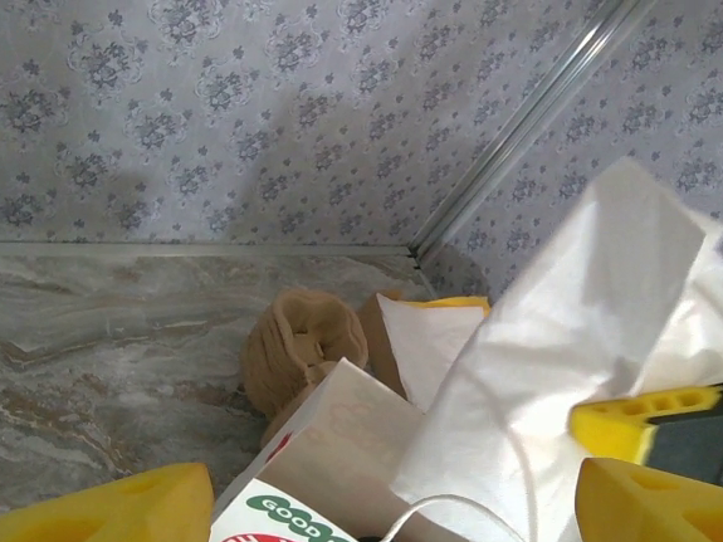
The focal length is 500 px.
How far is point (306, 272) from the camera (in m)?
0.77
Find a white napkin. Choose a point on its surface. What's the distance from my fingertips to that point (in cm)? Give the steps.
Where the fingertips would meet: pixel (391, 488), depth ≈ 9.3 cm
White napkin: pixel (628, 307), depth ≈ 21.8 cm
Forward = object depth − fingertip depth = 21.8 − 9.3 = 12.5 cm
Right of the fingertips ≈ 10.7 cm
Down from the fingertips ≈ -3.3 cm
Straight-line distance = √(forward² + right² + down²) = √(12.5² + 10.7² + (-3.3)²) = 16.8 cm
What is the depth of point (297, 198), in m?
0.73
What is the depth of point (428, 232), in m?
0.97
